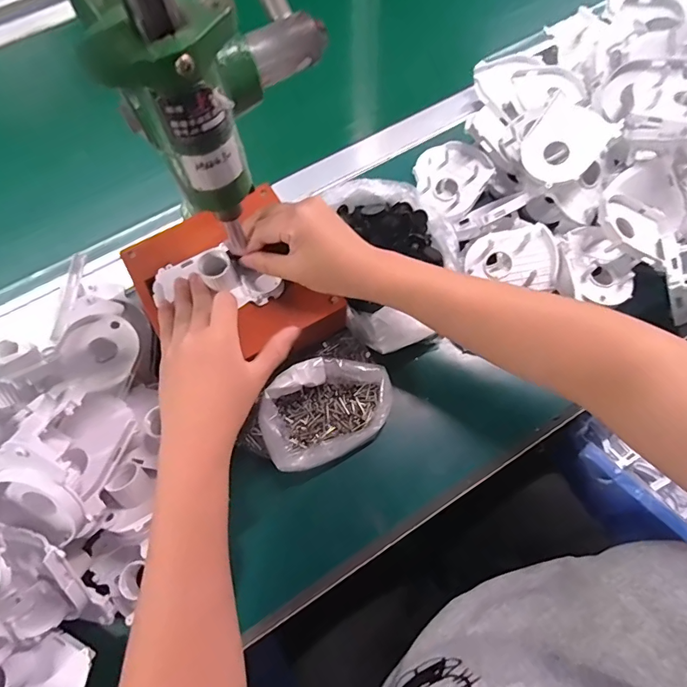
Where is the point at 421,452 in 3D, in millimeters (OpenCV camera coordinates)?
(71, 99, 386)

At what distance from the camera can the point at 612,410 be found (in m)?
0.309

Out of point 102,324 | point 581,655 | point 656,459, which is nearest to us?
point 581,655

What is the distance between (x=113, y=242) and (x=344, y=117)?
0.789 meters

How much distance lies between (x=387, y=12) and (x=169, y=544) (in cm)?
100.9

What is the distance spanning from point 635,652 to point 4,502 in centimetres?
39.8

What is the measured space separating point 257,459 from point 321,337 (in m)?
0.126

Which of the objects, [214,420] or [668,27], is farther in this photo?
[668,27]

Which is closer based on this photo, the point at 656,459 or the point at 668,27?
the point at 656,459

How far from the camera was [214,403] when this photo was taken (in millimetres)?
302

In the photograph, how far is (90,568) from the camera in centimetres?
34.1

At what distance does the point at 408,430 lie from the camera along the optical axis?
1.286 ft

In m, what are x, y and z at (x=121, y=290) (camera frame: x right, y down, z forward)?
(-0.205, -0.048, 0.411)

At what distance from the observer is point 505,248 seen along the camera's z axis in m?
0.423

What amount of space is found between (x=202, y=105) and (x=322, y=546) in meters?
0.319

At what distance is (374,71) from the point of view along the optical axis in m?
0.987

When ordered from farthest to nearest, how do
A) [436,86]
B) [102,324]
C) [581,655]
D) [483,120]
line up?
[436,86], [483,120], [102,324], [581,655]

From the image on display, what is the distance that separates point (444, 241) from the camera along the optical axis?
1.463ft

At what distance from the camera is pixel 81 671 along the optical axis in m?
0.312

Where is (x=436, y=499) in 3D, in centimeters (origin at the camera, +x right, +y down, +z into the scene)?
(8.1, 13.7, 37.1)

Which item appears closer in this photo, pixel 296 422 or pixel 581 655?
pixel 581 655

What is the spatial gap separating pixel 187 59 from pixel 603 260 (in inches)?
15.55

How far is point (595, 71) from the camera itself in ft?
1.708
